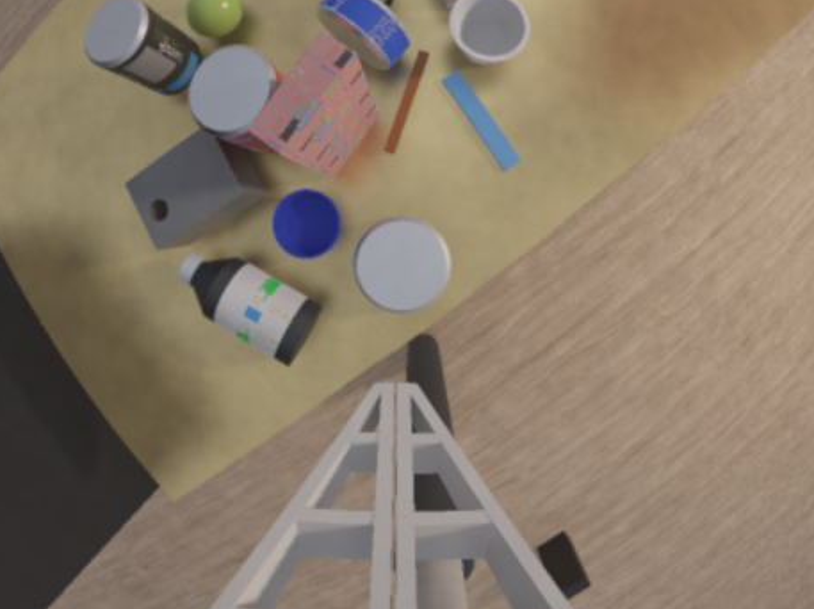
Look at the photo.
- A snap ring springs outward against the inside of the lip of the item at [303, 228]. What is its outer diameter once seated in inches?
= 2
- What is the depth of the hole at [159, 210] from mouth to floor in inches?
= 1
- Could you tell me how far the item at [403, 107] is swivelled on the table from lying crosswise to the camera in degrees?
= 71
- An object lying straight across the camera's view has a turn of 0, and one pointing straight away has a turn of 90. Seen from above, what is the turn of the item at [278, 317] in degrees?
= 29
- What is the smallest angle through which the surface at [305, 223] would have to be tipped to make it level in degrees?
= 0
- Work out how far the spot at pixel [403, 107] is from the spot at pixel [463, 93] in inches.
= 2
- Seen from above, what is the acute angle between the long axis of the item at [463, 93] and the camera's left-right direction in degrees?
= 56
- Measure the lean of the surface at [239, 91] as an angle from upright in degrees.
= 90
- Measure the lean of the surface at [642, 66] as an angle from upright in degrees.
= 90
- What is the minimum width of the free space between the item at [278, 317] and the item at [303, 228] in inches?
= 1
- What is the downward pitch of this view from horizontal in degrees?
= 80
